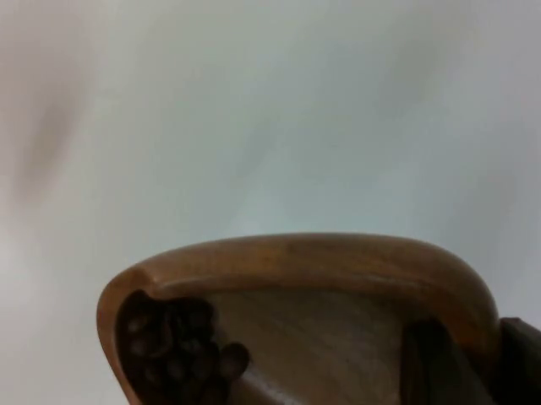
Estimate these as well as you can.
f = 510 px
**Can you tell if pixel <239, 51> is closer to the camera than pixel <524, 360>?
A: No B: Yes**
A

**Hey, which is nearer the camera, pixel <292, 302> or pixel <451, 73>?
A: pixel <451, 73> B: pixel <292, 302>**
B

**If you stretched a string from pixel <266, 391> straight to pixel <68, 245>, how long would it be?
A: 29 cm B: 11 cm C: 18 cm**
A

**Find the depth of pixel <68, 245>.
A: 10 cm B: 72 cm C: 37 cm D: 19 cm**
C

